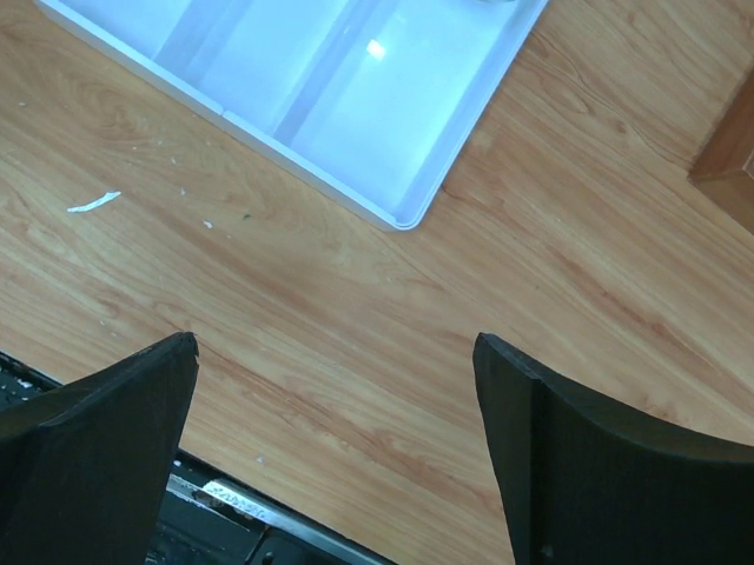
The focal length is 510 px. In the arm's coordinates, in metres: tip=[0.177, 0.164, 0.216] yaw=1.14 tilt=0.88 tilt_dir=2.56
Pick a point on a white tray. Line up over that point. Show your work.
White tray: at (345, 82)
Spot straight below the gripper: (294, 308)
Error right in the picture ≈ 0.034 m
Error up in the picture ≈ 0.154 m
Picture right, in the arm's axes = (cos(yaw), sin(yaw)) = (cos(1.14), sin(1.14)) = (0.418, 0.909)
Picture up, in the arm's axes = (-sin(yaw), cos(yaw)) = (-0.909, 0.418)
Move = error right × picture right + error up × picture up = 0.034 × (0.418, 0.909) + 0.154 × (-0.909, 0.418) = (-0.126, 0.095) m
New position = tip + move = (0.177, 0.164) + (-0.126, 0.095) = (0.051, 0.259) m
Length of the move = √((-0.126)² + 0.095²) = 0.158 m
Lined up to begin with (within 0.02 m)? 0.158 ≥ 0.02, so no
